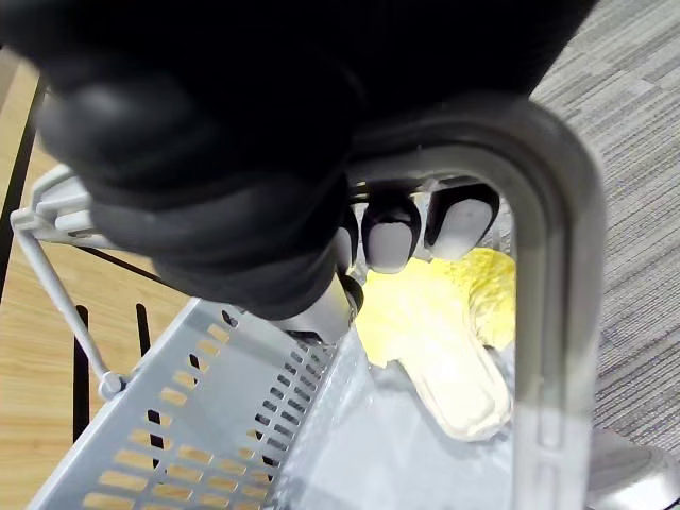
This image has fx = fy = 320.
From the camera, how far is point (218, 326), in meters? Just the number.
0.245
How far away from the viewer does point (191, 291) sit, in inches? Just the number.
2.8
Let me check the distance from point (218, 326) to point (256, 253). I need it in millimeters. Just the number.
204
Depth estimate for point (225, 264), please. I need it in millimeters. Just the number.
61
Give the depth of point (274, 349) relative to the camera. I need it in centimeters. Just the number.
28.9
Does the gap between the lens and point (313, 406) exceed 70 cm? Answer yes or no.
No
